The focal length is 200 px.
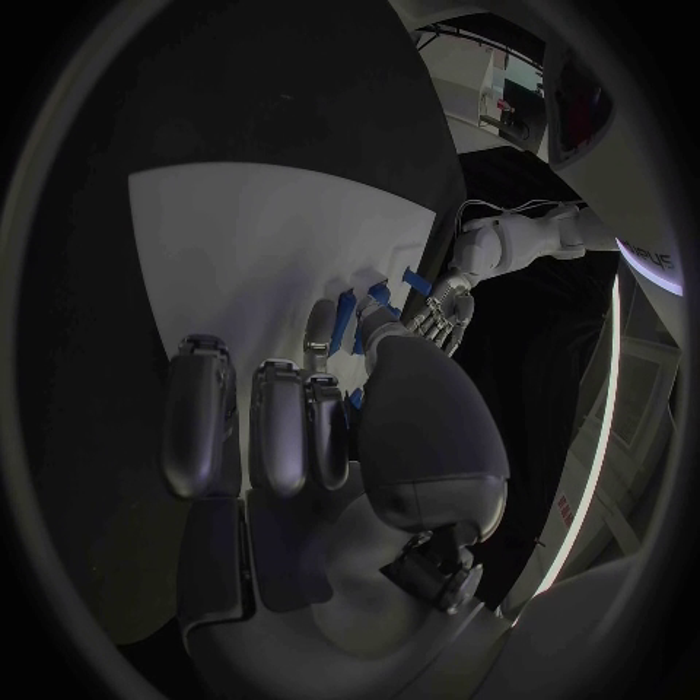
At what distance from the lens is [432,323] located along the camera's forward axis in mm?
401

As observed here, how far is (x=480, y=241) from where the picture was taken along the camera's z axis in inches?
12.62

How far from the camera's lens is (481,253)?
323 millimetres

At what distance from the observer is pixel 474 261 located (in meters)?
0.331

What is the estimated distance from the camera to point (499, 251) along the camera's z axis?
0.331m

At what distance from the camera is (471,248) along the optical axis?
32.8cm

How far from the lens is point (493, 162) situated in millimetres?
809
